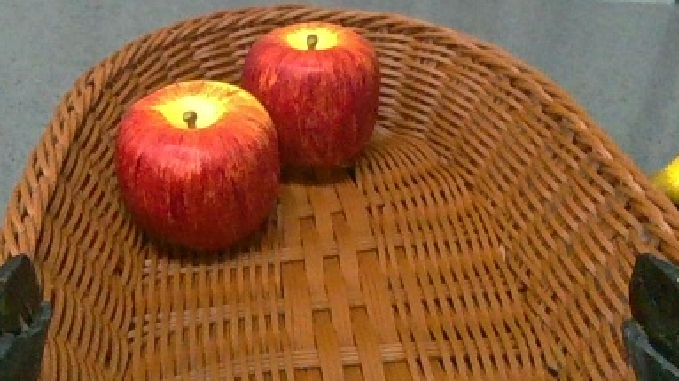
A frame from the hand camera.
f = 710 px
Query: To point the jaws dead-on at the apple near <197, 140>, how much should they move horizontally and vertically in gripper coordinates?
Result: 3 centimeters left, 8 centimeters down
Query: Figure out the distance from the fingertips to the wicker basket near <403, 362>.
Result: 18 centimeters
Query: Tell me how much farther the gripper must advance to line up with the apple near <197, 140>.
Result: 16 centimeters
